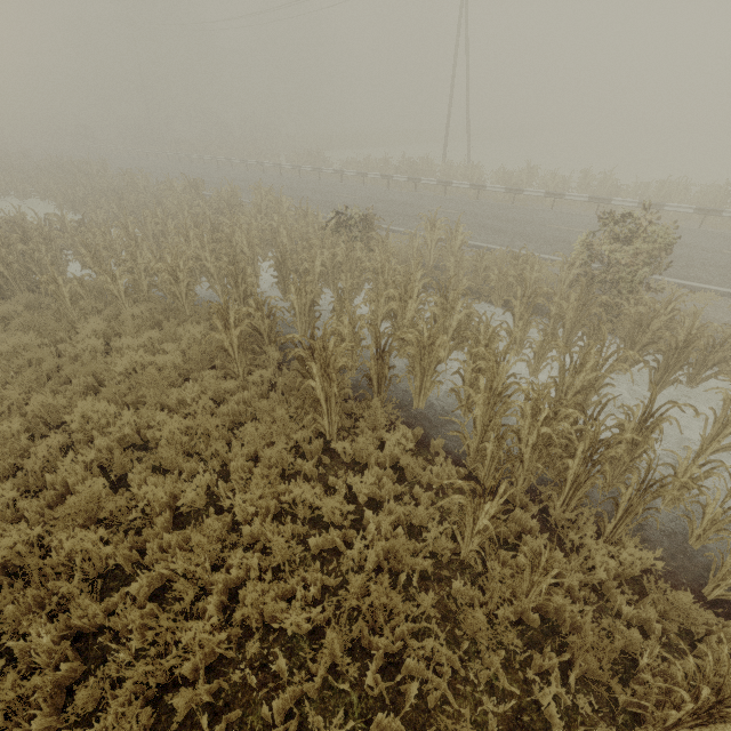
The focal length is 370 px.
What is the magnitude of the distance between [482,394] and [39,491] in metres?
6.72

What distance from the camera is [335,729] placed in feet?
10.8

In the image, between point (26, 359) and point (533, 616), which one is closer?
point (533, 616)

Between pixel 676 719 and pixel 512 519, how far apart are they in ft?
7.31

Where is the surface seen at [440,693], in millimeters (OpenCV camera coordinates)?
(716, 3143, 3498)

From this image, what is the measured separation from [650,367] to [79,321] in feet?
40.6

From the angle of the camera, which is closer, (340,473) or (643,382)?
(340,473)

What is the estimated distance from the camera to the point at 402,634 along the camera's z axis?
13.0 feet

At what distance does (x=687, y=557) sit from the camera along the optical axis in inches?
186

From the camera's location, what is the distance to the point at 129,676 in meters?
3.42

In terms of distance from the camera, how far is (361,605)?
12.6ft

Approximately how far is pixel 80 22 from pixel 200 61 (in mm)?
21762

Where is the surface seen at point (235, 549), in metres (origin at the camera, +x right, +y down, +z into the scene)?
(-1.57, 2.24, 4.43)

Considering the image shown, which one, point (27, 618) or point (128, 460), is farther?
point (128, 460)

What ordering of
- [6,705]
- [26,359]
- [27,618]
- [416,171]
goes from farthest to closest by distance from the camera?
[416,171] → [26,359] → [27,618] → [6,705]

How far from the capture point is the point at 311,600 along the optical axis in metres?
4.20

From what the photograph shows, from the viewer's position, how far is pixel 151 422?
21.4ft

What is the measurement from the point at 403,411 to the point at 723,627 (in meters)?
4.79

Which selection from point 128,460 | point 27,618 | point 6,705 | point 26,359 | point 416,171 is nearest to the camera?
point 6,705

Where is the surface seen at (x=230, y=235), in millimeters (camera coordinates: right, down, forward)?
(-4218, -4040, 11391)

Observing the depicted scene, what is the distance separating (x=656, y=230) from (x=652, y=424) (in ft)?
20.0

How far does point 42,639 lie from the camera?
3684 millimetres
